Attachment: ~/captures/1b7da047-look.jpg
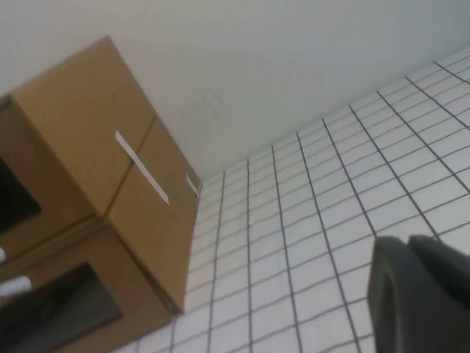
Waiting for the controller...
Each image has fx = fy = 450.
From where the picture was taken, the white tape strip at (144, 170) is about 24 inches away.
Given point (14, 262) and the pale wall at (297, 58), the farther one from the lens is the pale wall at (297, 58).
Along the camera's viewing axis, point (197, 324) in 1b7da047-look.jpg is 19 inches out.
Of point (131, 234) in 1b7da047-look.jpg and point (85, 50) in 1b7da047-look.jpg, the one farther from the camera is point (85, 50) in 1b7da047-look.jpg.
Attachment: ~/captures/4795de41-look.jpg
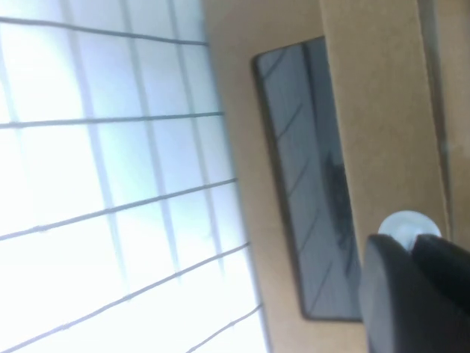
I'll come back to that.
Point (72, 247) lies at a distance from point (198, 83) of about 6 inches.
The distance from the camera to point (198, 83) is 12 inches.
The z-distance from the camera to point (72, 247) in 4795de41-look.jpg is 9 inches.
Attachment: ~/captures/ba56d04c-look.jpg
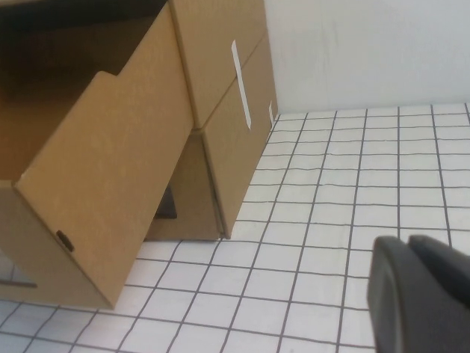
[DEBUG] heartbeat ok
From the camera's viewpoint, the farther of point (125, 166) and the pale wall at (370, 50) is the pale wall at (370, 50).
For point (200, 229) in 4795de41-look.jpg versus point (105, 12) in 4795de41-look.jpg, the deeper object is point (200, 229) in 4795de41-look.jpg.
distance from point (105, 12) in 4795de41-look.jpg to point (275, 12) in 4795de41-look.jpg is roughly 4 inches
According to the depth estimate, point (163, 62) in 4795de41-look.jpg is 11 inches from the camera.
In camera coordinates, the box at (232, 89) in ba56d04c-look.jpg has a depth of 21 inches.
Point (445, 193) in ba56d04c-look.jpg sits 21 inches from the camera.
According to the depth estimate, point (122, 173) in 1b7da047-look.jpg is 21 inches from the camera.
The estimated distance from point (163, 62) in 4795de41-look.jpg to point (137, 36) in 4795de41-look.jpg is 1 inch.
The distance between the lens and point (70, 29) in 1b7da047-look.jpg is 28 inches.
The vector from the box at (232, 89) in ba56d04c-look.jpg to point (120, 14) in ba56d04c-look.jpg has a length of 6 inches.
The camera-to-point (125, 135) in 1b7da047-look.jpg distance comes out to 24 inches.
